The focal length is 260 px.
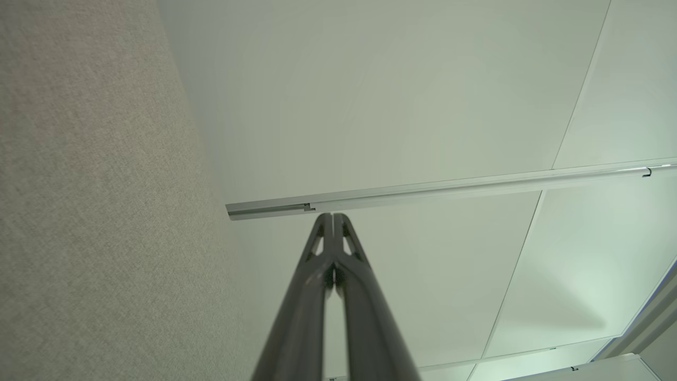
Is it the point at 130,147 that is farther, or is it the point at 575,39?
the point at 575,39

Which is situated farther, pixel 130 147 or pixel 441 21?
pixel 441 21

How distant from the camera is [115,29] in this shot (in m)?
0.210

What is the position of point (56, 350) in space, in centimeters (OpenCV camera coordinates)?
(-15.8, 9.4, 13.6)

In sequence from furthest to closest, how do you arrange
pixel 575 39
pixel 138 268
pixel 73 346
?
pixel 575 39 → pixel 138 268 → pixel 73 346

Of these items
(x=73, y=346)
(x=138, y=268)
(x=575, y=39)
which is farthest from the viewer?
(x=575, y=39)

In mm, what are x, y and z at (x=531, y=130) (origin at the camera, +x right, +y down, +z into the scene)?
(383, -104, 503)

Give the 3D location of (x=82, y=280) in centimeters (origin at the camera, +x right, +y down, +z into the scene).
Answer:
(-16.0, 6.1, 15.8)

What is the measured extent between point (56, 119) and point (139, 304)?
14.6 cm

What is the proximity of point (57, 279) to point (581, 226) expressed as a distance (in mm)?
967

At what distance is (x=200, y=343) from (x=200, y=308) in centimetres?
3.7

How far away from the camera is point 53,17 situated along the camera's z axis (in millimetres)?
153

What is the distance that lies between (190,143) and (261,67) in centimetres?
22.9

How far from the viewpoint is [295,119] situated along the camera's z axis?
518 millimetres

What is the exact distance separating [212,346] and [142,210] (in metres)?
0.201

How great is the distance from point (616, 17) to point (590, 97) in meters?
0.136

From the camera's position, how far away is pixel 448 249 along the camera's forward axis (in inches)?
27.26

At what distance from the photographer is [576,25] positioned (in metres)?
0.417

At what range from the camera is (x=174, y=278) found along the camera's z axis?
251 millimetres

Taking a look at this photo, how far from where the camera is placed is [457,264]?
0.720m

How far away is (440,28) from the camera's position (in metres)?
0.450

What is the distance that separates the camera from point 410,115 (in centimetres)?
50.9

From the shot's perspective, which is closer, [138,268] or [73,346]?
[73,346]
